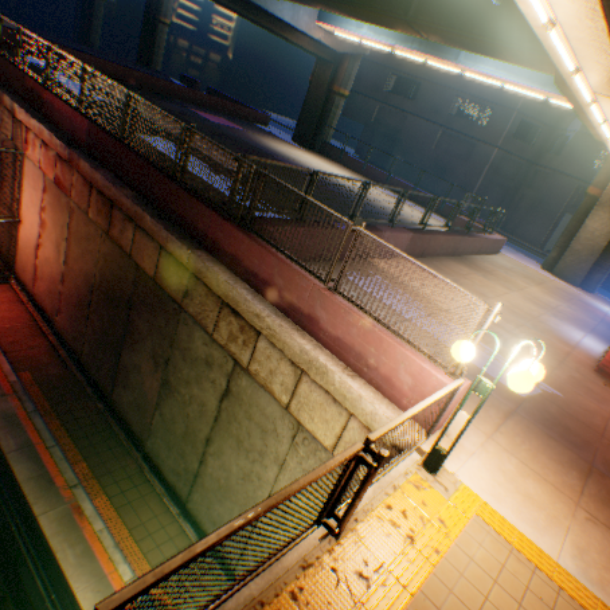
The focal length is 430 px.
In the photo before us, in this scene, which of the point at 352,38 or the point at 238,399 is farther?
the point at 352,38

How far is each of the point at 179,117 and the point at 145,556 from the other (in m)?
22.4

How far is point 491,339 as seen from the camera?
11043mm

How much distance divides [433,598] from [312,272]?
16.5 ft

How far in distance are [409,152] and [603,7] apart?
36.6 m

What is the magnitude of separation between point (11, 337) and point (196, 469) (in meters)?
8.40

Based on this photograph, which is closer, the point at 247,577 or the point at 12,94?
the point at 247,577

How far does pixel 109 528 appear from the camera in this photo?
32.7 feet

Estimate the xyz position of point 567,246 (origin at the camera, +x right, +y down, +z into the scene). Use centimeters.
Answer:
(1473, -325, 2335)

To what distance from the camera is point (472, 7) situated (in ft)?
52.5

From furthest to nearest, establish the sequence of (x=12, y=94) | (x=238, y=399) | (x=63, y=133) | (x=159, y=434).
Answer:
(x=12, y=94) > (x=63, y=133) > (x=159, y=434) > (x=238, y=399)

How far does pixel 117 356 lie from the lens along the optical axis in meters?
12.3

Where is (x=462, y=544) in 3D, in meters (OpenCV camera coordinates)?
(1.81, 2.74, 4.78)

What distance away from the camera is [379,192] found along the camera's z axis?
2766 centimetres

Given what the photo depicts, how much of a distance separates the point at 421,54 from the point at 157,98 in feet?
54.5

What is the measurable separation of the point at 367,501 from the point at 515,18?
17475 millimetres

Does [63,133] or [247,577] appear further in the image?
[63,133]

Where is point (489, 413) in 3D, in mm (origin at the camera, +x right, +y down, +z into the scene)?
(3372, 1970, 7621)

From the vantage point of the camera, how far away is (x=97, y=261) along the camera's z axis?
1250 centimetres

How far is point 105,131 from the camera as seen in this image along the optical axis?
1184 cm

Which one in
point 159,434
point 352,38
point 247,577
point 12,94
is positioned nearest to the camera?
point 247,577

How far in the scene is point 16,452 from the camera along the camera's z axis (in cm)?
1089

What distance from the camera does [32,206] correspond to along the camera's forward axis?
1517 centimetres
